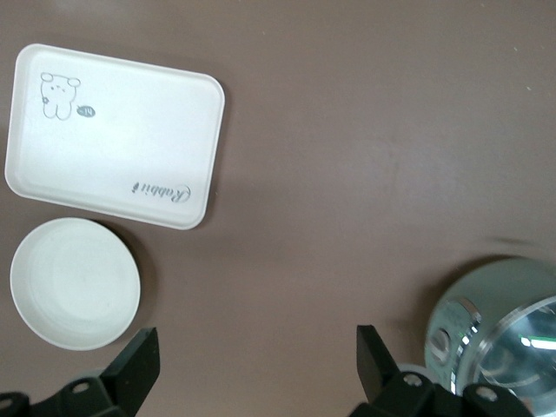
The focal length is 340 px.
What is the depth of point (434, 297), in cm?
48.2
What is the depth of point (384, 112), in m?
0.462
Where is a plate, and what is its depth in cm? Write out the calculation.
Pixel: (74, 275)
Endpoints: (75, 218), (75, 349)
Apparent span = 349 − 218 = 131 px
Real span ≈ 19.8 cm
Distance = focal length × real span ÷ apparent span = 340 × 19.8 ÷ 131 = 51.4 cm
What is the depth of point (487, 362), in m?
0.426
